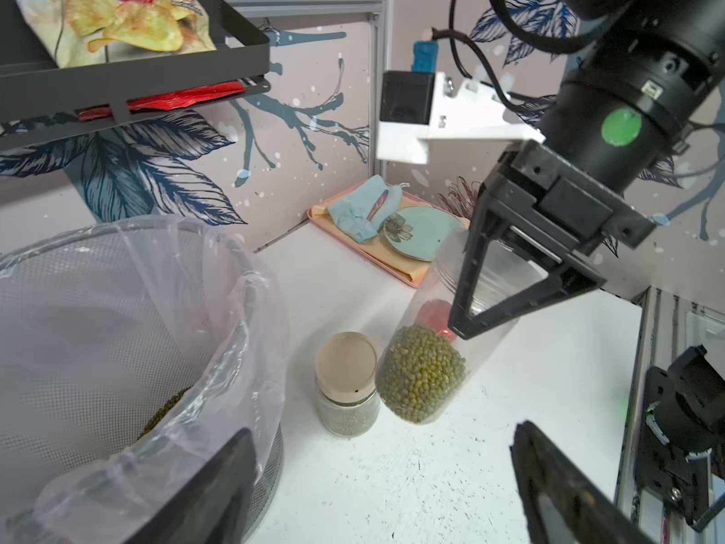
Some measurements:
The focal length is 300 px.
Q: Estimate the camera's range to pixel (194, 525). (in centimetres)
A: Roughly 7.2 cm.
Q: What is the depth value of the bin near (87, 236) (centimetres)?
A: It's about 28.9 cm away.
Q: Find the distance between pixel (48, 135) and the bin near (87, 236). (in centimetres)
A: approx 10.6 cm
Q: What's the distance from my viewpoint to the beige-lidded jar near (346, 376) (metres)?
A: Roughly 0.356 m.
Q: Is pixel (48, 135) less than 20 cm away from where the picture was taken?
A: no
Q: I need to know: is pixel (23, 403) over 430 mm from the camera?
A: no
